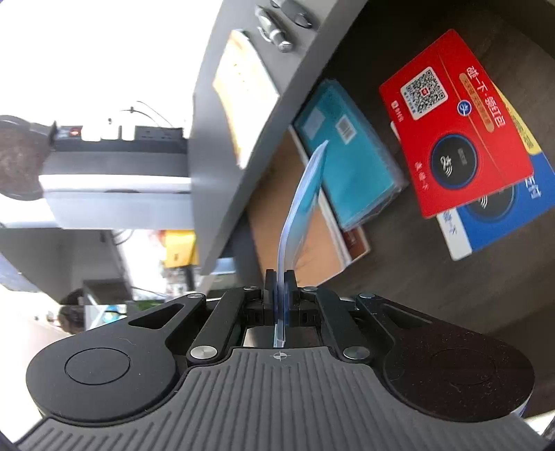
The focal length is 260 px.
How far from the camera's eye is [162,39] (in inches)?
17.12

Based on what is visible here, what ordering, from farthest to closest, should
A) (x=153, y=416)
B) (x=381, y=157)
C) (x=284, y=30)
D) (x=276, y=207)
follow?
(x=276, y=207), (x=381, y=157), (x=284, y=30), (x=153, y=416)

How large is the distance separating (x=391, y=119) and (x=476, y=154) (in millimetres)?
123

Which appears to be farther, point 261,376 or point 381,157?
point 381,157

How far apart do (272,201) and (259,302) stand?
0.372 metres

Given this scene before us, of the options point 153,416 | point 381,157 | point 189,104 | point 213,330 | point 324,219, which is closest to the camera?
point 153,416

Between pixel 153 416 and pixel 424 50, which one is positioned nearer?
pixel 153 416

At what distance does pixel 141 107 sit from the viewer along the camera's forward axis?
56.6 centimetres

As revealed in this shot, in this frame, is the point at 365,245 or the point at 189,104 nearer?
the point at 365,245

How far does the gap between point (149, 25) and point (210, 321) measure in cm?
64.5

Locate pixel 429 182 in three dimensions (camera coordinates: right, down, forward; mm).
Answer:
(159, -51, 248)

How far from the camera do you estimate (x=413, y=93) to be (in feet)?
0.814

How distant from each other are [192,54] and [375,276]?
625 mm

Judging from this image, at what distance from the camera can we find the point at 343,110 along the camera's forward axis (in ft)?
1.058

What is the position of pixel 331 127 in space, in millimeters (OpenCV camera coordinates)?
(69, -145, 346)

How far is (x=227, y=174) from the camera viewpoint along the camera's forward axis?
34.7 cm

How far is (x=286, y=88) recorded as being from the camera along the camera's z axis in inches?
7.75

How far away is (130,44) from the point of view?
41.0 cm

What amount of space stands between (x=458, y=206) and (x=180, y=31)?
2.093 ft

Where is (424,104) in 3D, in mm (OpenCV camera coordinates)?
(160, -142, 239)

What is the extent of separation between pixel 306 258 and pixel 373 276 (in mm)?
100

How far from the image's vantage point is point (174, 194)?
2.268ft

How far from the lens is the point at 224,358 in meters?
0.058
